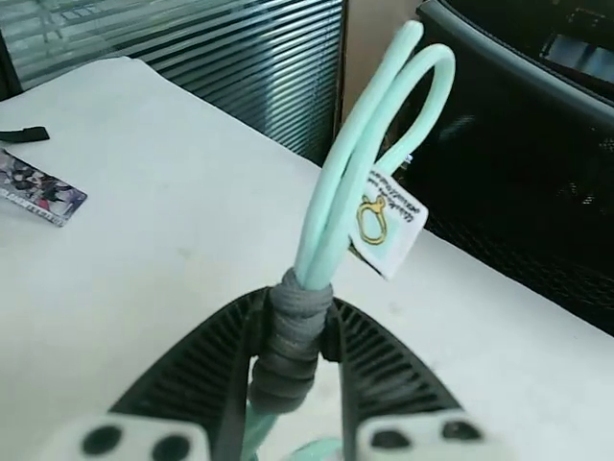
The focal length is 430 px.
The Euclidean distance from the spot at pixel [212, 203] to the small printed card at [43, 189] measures 18.2 cm.
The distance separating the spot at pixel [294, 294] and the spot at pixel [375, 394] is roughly 4.0 cm.
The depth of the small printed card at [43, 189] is 48.2 cm.
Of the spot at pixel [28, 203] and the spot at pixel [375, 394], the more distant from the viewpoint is the spot at pixel [28, 203].
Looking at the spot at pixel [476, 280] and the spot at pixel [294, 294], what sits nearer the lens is the spot at pixel [294, 294].
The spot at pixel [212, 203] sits 51.6 cm from the camera.
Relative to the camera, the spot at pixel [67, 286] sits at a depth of 41.8 cm.
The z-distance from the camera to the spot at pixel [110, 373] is 36.6 cm.
